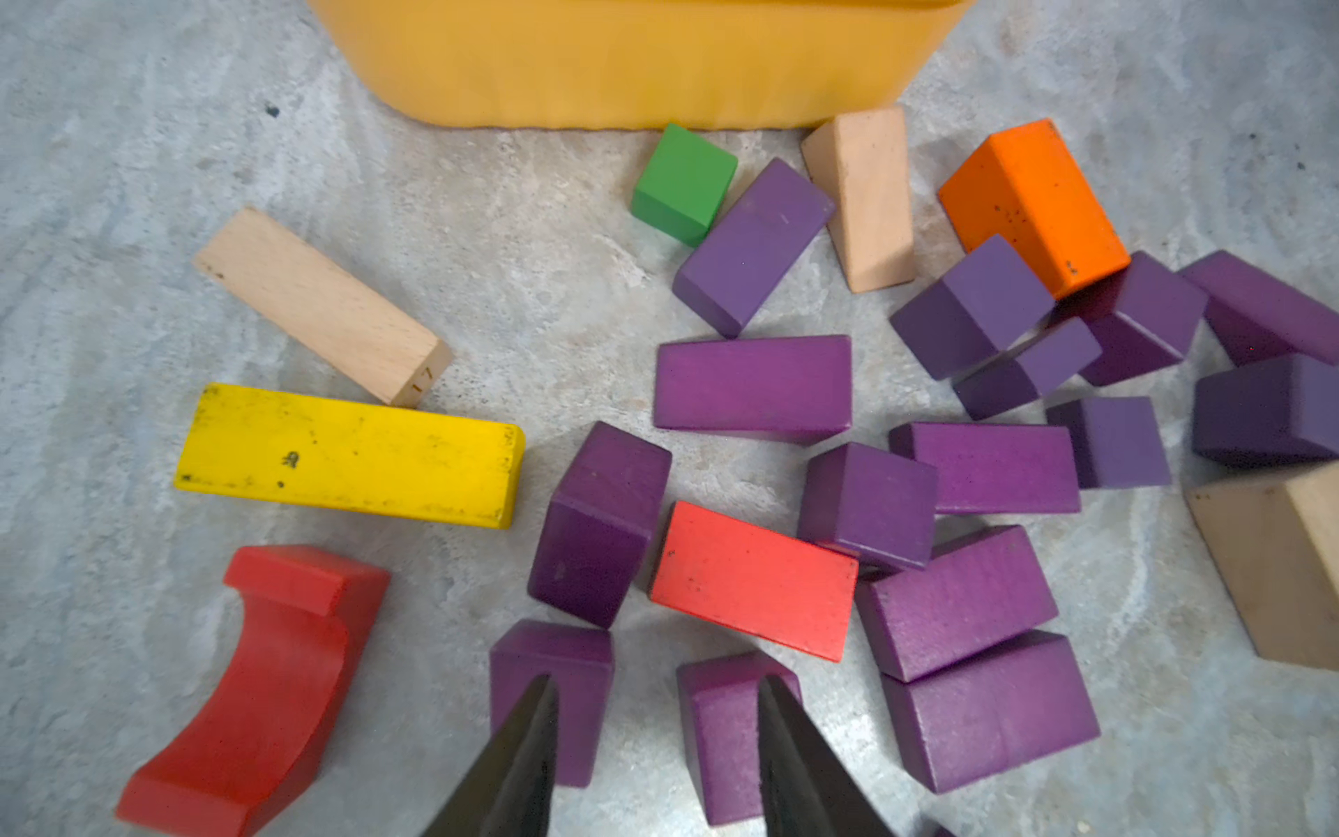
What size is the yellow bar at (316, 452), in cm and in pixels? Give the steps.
Actual span ≈ 9.1 cm
Opposite edges: (188, 435), (517, 480)
Span in the image = √((517 − 188)² + (480 − 435)²) = 332 px
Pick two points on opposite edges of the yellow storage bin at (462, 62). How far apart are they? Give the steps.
Actual span ≈ 18.9 cm
Opposite edges: (351, 64), (923, 64)
Span in the image = 923 − 351 = 572 px
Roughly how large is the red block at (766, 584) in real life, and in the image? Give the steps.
Actual span ≈ 5.9 cm
Opposite edges: (664, 550), (849, 612)
Span in the image = √((849 − 664)² + (612 − 550)²) = 195 px
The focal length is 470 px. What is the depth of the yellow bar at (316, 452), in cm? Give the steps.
Depth = focal length × actual span / span in the image = 470 × 9.1 / 332 = 12.9 cm
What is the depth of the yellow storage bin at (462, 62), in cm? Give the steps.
Depth = focal length × actual span / span in the image = 470 × 18.9 / 572 = 15.5 cm
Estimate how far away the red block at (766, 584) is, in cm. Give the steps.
Depth = focal length × actual span / span in the image = 470 × 5.9 / 195 = 14.2 cm
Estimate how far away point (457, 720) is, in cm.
13.8
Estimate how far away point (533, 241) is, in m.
0.17
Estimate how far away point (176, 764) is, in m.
0.11
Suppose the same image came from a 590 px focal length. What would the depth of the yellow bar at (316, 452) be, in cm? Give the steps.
Depth = focal length × actual span / span in the image = 590 × 9.1 / 332 = 16.2 cm
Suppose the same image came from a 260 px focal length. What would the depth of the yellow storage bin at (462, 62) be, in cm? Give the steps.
Depth = focal length × actual span / span in the image = 260 × 18.9 / 572 = 8.6 cm
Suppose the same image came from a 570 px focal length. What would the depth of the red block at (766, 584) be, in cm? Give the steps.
Depth = focal length × actual span / span in the image = 570 × 5.9 / 195 = 17.2 cm
